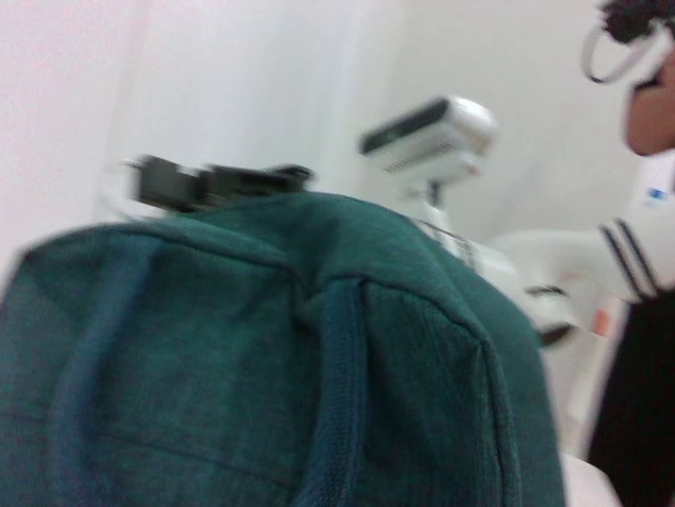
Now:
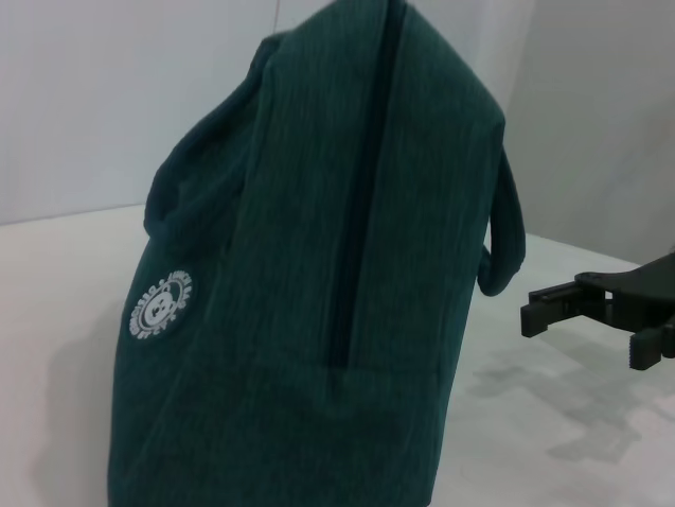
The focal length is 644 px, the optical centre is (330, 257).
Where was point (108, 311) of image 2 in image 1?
out of view
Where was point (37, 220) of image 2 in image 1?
out of view
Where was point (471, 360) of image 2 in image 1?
out of view
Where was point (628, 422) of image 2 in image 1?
out of view
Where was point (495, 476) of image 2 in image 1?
out of view
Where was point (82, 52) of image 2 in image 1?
out of view
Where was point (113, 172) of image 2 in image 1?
out of view
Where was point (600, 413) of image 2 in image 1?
out of view
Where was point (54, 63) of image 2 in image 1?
out of view
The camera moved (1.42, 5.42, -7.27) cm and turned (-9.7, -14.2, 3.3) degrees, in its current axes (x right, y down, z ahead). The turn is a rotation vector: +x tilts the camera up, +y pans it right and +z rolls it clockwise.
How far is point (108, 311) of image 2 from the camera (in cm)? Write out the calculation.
Match in image 1: out of view, so can't triangulate
Depth ~ 41.9 cm
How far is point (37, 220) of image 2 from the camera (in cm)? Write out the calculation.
Match in image 1: out of view, so can't triangulate
Depth ~ 54.7 cm
